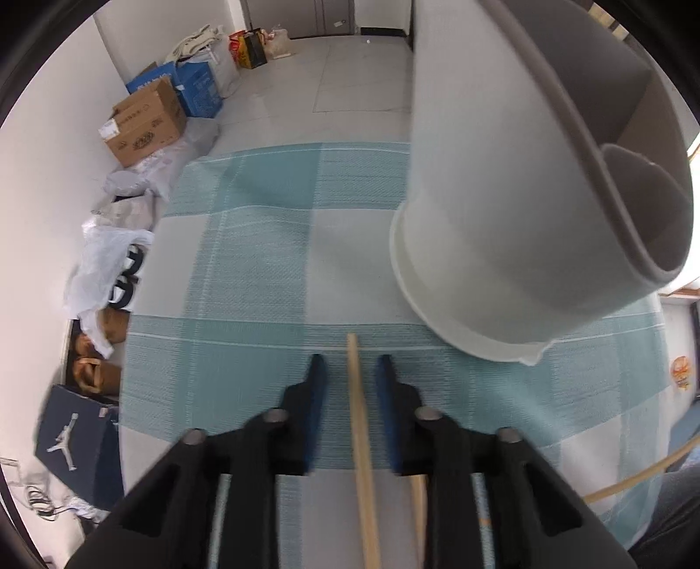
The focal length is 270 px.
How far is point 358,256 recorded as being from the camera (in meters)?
0.14

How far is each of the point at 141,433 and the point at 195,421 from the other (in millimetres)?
44

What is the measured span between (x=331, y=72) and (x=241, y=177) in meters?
1.35

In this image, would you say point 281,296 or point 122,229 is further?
point 122,229

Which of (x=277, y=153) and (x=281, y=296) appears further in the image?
(x=277, y=153)

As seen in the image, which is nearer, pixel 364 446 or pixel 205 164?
pixel 364 446

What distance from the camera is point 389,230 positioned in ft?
0.50

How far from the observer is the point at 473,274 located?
0.249 ft

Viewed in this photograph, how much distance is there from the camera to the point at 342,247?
0.15 meters

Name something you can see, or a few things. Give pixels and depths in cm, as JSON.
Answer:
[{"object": "teal checked tablecloth", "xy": [262, 263], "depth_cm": 14.4}, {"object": "wooden chopstick", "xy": [361, 438], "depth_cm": 11.2}, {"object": "white utensil holder", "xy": [503, 219], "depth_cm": 5.3}]

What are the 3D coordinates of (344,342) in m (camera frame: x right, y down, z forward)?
(-0.002, 0.021, 0.129)

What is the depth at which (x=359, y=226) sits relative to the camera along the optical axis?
0.15 meters

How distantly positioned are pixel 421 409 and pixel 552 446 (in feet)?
0.34

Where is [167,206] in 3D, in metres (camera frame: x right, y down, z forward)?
(-0.139, -0.070, 0.164)

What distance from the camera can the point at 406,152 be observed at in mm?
178

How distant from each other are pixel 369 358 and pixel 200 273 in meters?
0.11

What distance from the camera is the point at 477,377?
12.0cm

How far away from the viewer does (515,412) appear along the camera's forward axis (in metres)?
0.11
